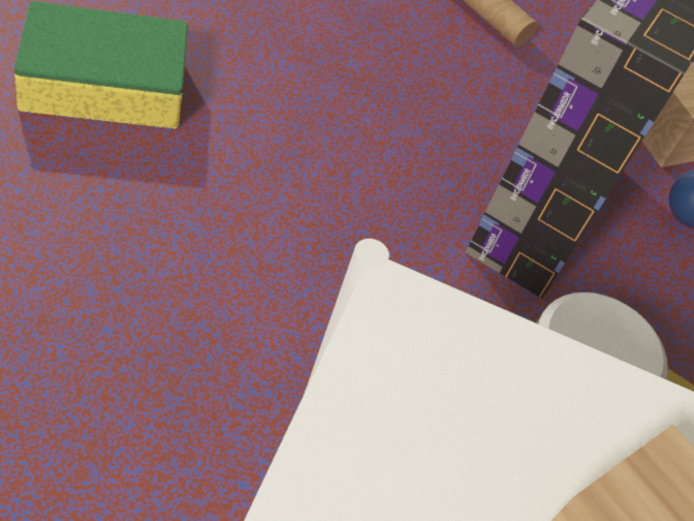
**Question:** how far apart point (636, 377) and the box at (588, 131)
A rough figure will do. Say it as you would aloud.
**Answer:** twenty-five centimetres

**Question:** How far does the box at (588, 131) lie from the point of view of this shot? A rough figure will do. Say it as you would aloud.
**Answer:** fifty-four centimetres

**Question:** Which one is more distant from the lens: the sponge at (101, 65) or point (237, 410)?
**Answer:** the sponge at (101, 65)

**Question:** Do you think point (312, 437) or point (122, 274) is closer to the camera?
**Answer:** point (312, 437)

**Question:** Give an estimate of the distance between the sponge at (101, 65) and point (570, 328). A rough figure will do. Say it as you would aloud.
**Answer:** thirty-five centimetres

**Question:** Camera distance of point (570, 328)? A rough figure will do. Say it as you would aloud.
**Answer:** forty-eight centimetres

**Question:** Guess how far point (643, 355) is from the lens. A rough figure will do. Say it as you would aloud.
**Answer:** forty-eight centimetres

